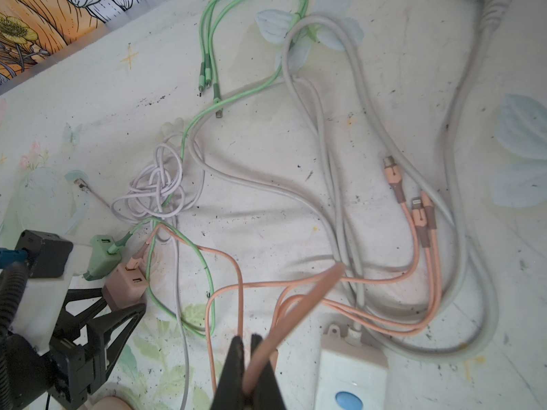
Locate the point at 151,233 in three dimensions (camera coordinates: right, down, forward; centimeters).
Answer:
(-15.7, 3.5, 27.9)

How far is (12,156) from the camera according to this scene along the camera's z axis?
37.1 cm

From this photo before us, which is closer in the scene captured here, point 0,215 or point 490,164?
point 490,164

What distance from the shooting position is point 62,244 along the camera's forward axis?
0.175 meters

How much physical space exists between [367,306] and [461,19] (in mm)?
243

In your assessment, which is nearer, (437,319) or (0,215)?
(437,319)

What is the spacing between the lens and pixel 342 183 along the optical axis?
232mm

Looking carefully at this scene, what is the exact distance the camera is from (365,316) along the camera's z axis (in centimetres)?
21.0

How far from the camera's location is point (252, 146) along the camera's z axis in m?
0.258

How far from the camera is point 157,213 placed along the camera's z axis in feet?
0.906

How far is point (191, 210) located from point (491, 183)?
0.279m

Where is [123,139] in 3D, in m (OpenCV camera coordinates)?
(-0.212, -0.086, 0.306)

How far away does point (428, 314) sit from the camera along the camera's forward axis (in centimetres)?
20.0

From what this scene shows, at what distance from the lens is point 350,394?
186 millimetres

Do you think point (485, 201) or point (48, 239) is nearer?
point (48, 239)

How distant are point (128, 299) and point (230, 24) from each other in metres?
0.331

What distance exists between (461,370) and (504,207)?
4.95 inches
